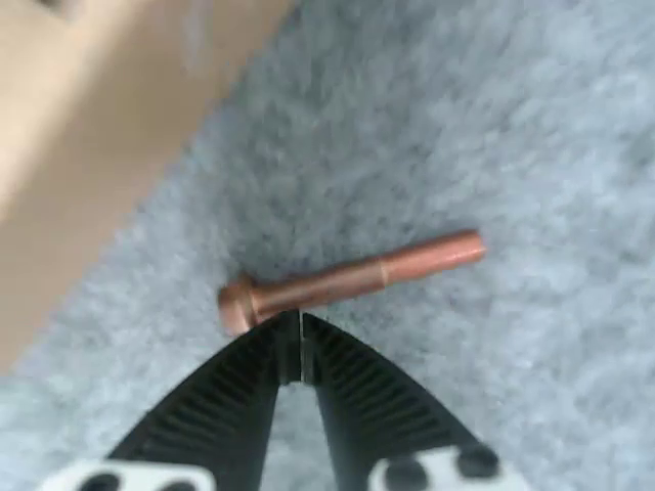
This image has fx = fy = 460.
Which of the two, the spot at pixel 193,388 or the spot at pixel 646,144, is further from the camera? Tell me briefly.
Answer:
Looks like the spot at pixel 646,144.
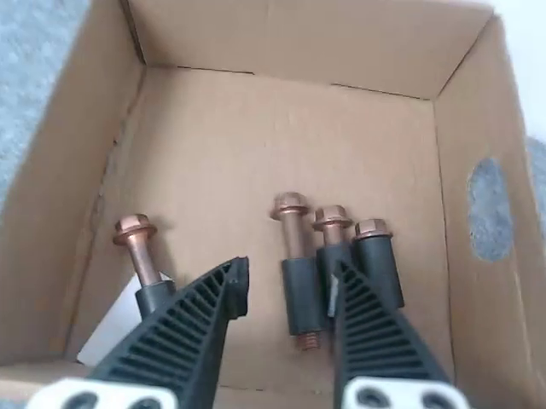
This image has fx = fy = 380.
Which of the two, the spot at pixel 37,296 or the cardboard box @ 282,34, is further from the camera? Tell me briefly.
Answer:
Looks like the cardboard box @ 282,34.
